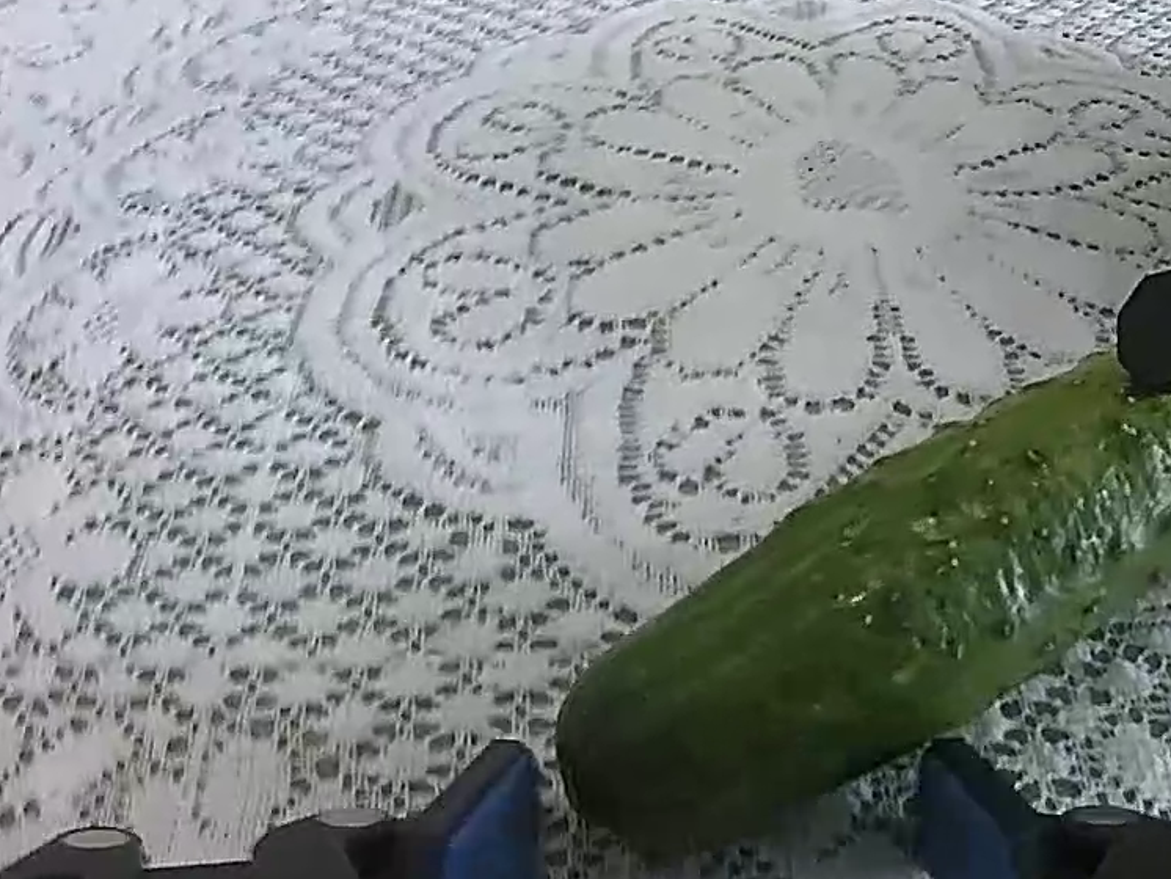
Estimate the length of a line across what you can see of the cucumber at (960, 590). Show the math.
Physical size ≈ 3.7 cm
Endpoints: (884, 460), (1015, 685)
Apparent size = √((1015 − 884)² + (685 − 460)²) = 260 px
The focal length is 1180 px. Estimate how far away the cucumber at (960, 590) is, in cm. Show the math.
Depth = focal length × physical size ÷ apparent size = 1180 × 3.7 ÷ 260 = 16.8 cm
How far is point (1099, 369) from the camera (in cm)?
18.2
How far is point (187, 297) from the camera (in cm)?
25.4
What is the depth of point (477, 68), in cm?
33.1
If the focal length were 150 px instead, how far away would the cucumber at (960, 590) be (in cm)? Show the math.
Depth = focal length × physical size ÷ apparent size = 150 × 3.7 ÷ 260 = 2.1 cm
